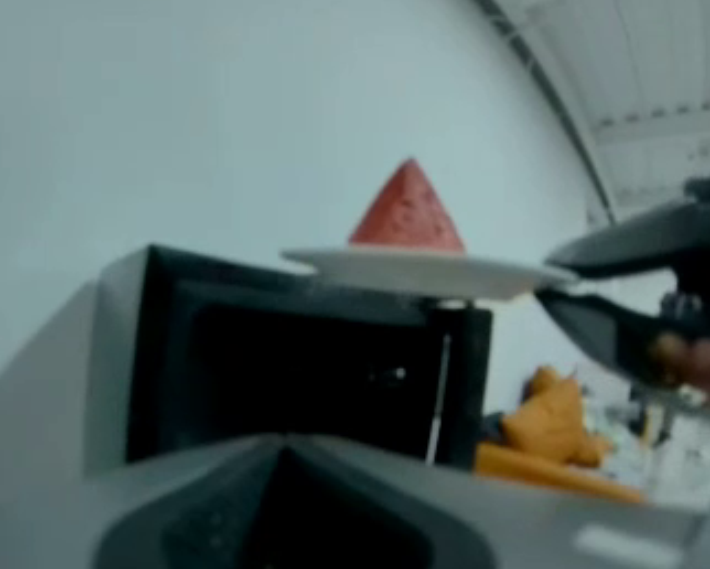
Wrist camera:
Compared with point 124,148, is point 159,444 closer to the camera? Yes.
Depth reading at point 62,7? 0.325 m.
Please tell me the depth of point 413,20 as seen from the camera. 1.077 m.
